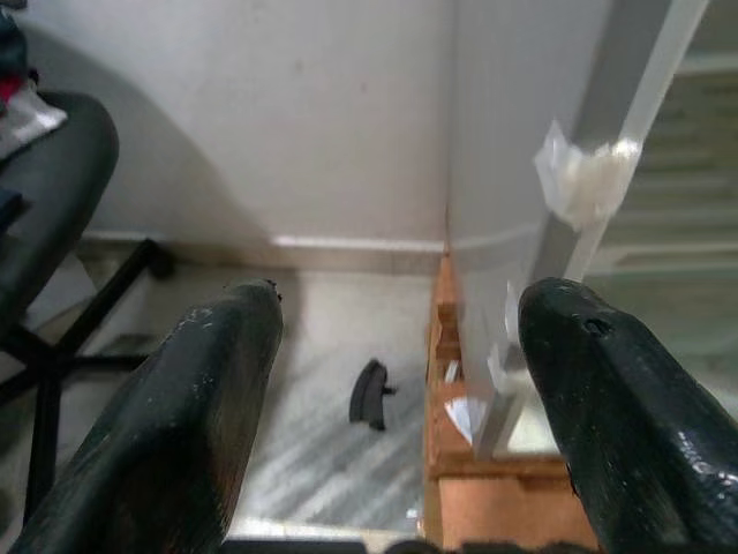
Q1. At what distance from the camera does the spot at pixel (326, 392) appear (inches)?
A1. The depth is 33.1 inches.

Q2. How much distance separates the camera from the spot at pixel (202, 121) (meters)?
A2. Close to 0.759 meters.

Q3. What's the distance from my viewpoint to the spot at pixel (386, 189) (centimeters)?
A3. The camera is 82.0 centimeters from the spot at pixel (386, 189).

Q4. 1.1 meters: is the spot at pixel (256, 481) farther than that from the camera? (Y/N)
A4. N

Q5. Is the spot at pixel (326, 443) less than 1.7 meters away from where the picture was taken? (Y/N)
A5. Y

